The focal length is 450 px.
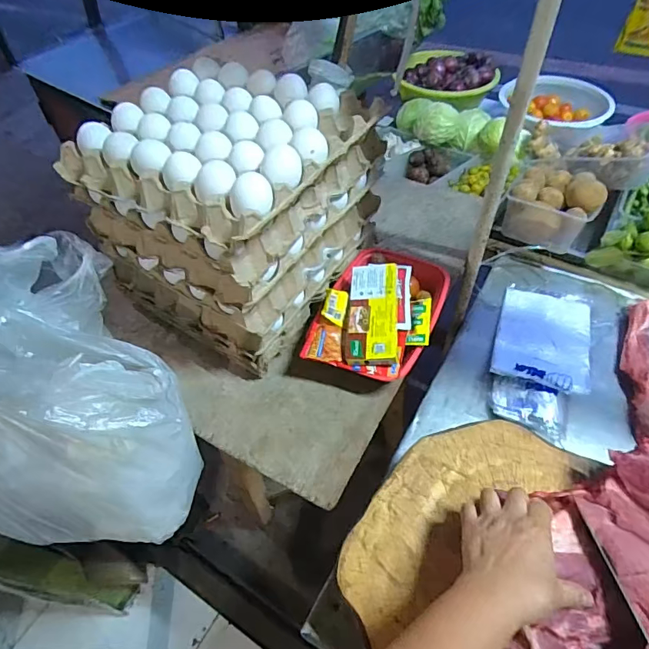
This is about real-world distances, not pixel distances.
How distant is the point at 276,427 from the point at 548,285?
0.607 m

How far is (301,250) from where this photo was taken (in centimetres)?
53.4

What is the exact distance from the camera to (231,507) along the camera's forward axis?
132.0 centimetres

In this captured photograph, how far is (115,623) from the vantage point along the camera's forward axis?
1088mm

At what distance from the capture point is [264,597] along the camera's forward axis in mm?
1227

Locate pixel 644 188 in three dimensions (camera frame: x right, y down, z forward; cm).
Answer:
(66.2, -28.3, 92.9)

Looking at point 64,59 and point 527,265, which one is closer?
point 527,265

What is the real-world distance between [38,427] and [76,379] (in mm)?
52

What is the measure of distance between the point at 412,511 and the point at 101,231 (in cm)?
53.5

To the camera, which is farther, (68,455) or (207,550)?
(207,550)

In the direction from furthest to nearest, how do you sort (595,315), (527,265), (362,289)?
(527,265), (595,315), (362,289)

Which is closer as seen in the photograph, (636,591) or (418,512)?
(636,591)

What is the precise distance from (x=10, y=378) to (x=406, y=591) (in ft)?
1.456

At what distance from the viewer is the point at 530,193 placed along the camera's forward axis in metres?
0.822

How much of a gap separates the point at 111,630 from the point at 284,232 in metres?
1.127

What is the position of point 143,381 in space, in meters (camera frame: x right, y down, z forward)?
(-0.182, 0.058, 0.450)

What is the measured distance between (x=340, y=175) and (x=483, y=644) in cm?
48.4

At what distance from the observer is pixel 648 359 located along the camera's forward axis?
2.334 ft

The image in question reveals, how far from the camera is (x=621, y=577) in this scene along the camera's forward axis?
1.395 feet

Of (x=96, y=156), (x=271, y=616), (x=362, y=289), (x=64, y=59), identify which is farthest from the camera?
(x=64, y=59)

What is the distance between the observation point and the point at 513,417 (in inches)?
26.74

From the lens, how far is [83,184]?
1.727ft

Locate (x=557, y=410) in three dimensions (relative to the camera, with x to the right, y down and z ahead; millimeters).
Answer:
(348, 128, 671)
